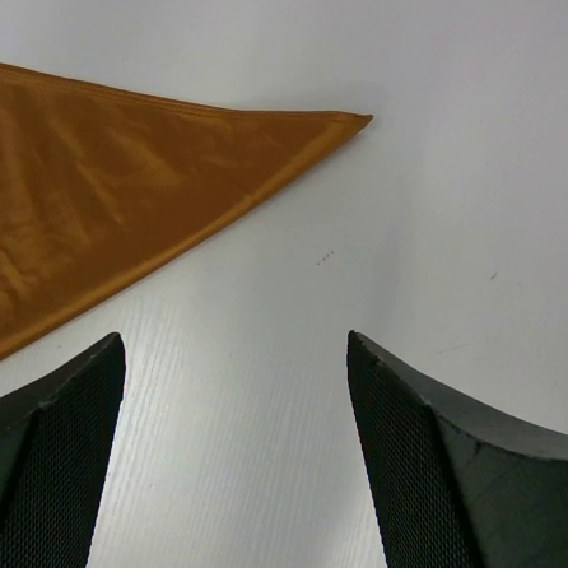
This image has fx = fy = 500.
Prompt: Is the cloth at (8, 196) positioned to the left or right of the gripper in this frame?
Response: left

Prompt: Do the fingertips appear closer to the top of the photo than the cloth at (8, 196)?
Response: no

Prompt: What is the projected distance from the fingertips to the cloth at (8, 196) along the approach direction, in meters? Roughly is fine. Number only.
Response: 0.21

